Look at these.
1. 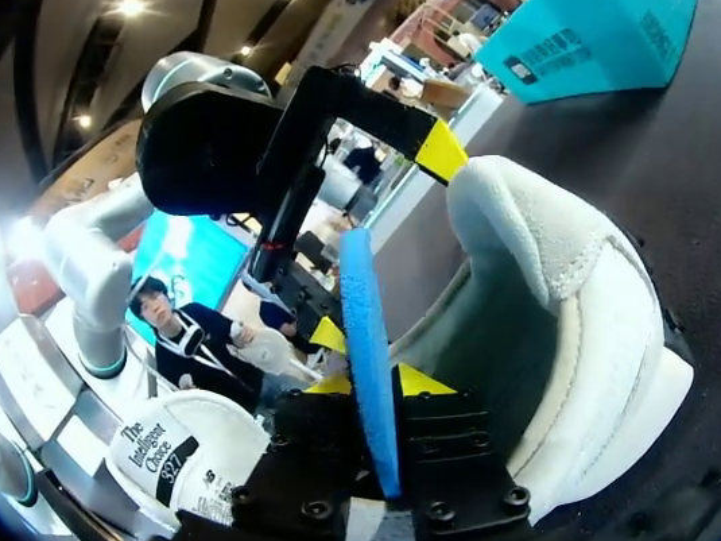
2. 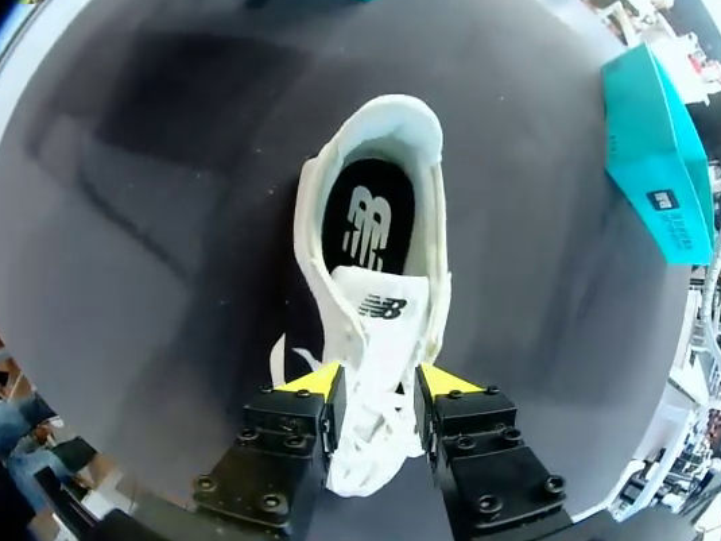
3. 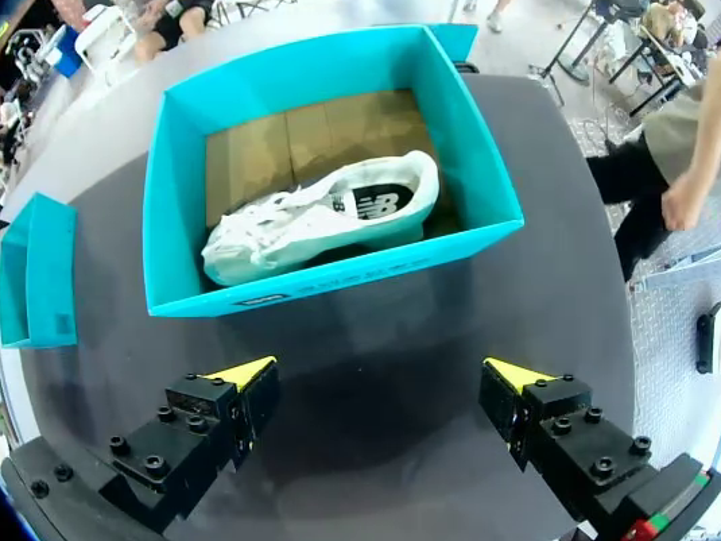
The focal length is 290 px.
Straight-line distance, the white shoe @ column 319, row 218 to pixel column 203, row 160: 27 centimeters.
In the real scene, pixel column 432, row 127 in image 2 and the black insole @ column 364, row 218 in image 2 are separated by 8 centimeters, point to point.
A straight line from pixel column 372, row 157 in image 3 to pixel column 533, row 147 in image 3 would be 28 centimeters long.
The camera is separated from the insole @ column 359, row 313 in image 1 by 6 centimeters.
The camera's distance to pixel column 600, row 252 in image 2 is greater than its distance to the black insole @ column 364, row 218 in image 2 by 10 centimeters.
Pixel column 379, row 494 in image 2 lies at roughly 24 centimeters from the camera.
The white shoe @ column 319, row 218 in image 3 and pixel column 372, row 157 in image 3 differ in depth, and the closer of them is the white shoe @ column 319, row 218 in image 3.
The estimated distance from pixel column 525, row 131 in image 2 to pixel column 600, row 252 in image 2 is 20 centimeters.
